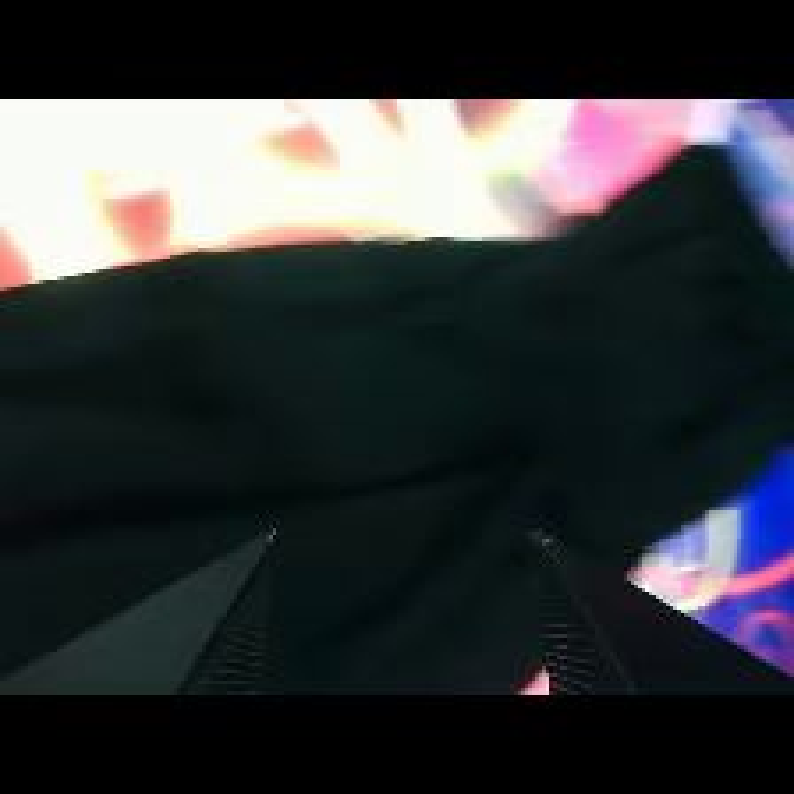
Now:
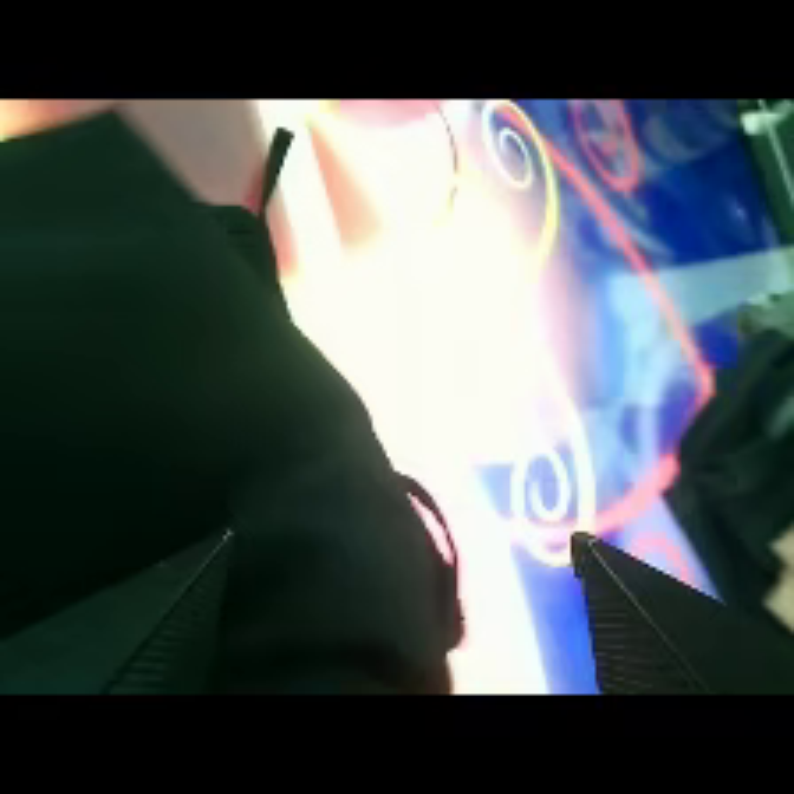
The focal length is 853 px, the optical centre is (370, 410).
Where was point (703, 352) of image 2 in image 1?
out of view
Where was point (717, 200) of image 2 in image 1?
out of view
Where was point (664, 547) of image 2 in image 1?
out of view
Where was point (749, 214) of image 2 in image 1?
out of view
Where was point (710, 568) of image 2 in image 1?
out of view
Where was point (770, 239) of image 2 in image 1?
out of view
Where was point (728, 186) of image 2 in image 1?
out of view
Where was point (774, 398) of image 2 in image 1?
out of view
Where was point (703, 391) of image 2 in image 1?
out of view
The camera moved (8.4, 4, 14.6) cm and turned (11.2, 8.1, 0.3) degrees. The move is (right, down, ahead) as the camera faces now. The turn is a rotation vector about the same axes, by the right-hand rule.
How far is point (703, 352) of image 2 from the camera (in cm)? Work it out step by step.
In image 1: out of view, so can't triangulate
Estimated depth ≈ 57.2 cm
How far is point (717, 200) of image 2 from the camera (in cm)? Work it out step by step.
In image 1: out of view, so can't triangulate
Estimated depth ≈ 65.9 cm
